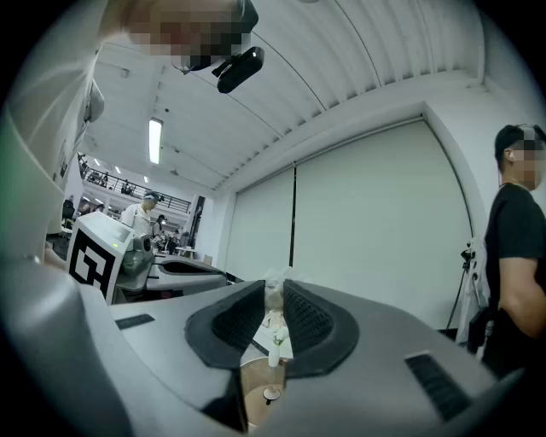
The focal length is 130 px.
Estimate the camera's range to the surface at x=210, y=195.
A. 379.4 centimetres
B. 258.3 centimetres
A
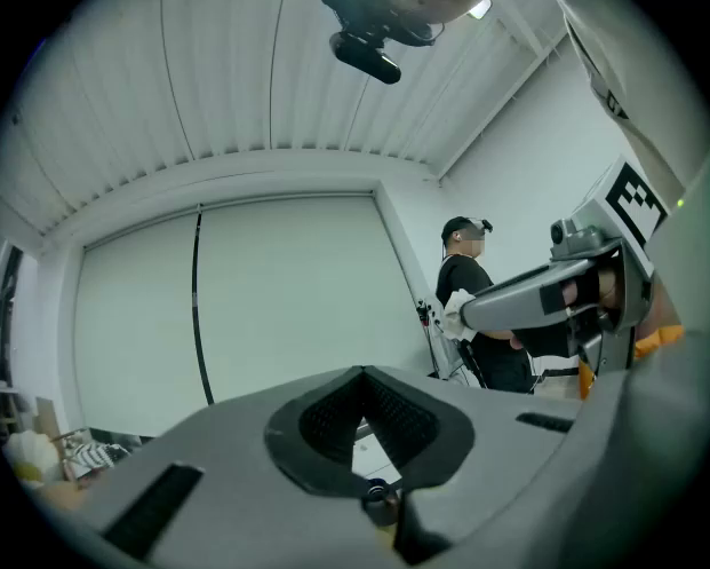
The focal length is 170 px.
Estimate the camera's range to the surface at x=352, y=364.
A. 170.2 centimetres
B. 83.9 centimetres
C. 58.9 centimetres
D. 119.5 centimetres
D
